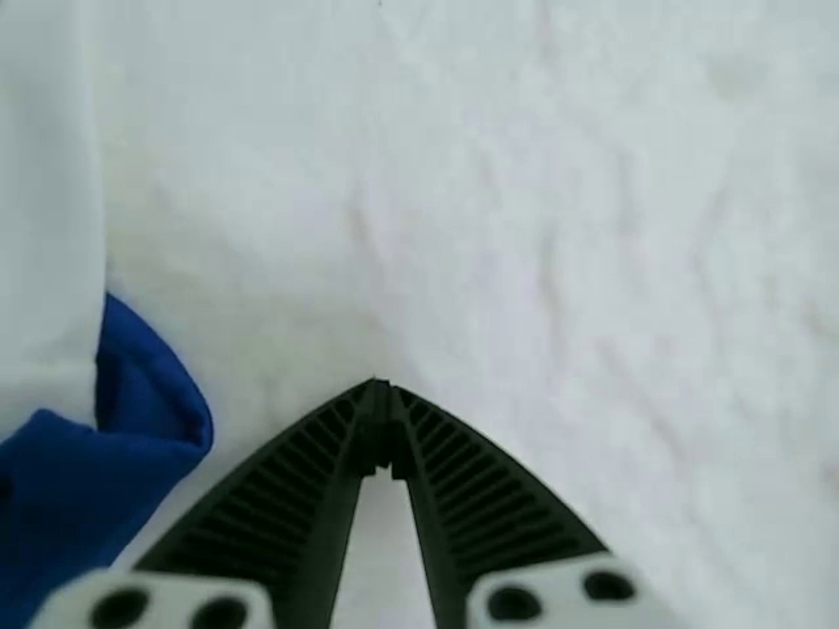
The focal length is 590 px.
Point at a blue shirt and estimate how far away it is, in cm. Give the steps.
Position in the image: (79, 485)
Opposite edges: (16, 432), (142, 525)
Size in pixels = sqrt((142 - 16)^2 + (525 - 432)^2) = 157 px
Actual size: about 3.0 cm
Distance = focal length * actual size / size in pixels = 590 * 3.0 / 157 = 11.3 cm
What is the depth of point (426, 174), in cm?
11.8
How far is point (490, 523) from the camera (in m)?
0.086
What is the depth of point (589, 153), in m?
0.116
